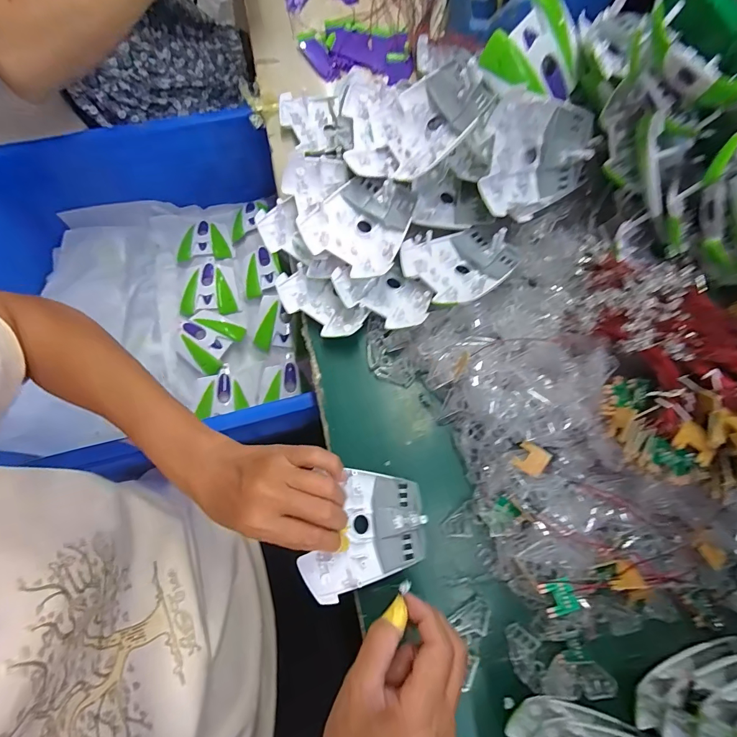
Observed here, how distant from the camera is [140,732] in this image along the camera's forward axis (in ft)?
0.835

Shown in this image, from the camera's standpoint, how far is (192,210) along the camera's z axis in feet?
2.342

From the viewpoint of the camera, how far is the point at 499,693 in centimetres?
30.0

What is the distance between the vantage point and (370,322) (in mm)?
391

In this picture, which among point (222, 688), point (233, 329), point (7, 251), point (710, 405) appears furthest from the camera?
point (7, 251)

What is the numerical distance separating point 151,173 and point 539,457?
2.396 feet

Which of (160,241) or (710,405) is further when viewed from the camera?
(160,241)

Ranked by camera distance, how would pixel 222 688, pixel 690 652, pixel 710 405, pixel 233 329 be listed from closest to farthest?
pixel 710 405, pixel 690 652, pixel 222 688, pixel 233 329

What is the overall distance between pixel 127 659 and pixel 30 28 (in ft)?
1.970

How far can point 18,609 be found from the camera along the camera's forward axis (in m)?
0.203

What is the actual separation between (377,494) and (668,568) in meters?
0.253

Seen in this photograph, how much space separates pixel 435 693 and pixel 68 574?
0.235 m

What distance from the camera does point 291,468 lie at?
275mm

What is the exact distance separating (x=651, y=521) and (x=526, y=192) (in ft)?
1.074

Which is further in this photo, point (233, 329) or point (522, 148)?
point (233, 329)

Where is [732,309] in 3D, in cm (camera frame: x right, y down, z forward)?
(28.6, -4.7, 28.2)

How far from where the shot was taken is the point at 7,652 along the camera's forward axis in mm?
190

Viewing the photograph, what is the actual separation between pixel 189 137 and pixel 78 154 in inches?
6.63

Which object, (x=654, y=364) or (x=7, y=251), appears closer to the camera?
(x=654, y=364)

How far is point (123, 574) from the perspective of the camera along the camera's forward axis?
29.6 cm

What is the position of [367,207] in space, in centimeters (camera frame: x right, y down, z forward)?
(-0.1, -16.7, 38.5)

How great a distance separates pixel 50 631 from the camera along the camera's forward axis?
0.686 ft

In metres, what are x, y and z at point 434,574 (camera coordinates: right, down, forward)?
(0.059, 0.184, 0.324)
